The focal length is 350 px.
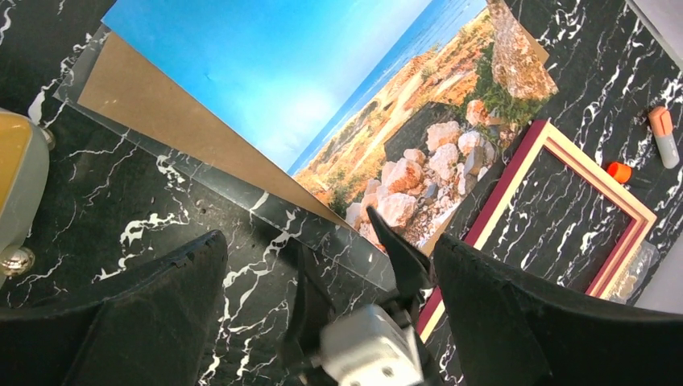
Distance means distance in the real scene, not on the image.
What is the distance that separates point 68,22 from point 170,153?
0.12m

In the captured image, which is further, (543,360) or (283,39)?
(283,39)

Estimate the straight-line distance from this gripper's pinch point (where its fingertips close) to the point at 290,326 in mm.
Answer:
157

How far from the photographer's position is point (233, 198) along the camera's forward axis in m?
0.35

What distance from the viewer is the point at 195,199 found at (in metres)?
0.34

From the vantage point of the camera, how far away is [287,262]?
15.40 inches

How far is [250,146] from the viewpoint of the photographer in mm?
338

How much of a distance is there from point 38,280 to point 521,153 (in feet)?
1.79

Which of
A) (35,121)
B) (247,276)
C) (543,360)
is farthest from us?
(247,276)

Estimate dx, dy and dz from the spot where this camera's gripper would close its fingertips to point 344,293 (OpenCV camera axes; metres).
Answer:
(0.014, 0.103, 0.281)

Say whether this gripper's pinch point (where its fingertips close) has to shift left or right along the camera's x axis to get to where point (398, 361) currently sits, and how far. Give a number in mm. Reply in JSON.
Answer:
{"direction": "right", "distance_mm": 35}

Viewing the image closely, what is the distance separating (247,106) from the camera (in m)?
0.33

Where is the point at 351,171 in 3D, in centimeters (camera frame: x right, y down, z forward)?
(1.8, -2.7, 37.9)

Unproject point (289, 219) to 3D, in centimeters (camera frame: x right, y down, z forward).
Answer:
(-4.9, 2.4, 37.6)

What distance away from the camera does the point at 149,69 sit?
29.2 centimetres

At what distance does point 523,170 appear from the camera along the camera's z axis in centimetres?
44.5

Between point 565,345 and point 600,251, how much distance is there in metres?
0.66

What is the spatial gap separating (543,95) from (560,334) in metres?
0.46

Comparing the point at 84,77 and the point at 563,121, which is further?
the point at 563,121

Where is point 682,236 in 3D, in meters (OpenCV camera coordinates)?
(0.661, 0.075, 0.656)

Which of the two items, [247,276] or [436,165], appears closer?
[247,276]

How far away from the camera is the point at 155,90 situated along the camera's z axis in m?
0.30

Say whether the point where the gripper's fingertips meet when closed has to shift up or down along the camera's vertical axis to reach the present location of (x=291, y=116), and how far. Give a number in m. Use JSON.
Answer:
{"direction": "up", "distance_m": 0.097}

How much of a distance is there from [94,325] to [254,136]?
0.929 feet

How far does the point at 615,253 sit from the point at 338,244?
0.52 meters

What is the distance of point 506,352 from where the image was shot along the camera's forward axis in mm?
87

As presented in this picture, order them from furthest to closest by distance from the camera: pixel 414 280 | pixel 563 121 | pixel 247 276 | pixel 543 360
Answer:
pixel 563 121, pixel 247 276, pixel 414 280, pixel 543 360
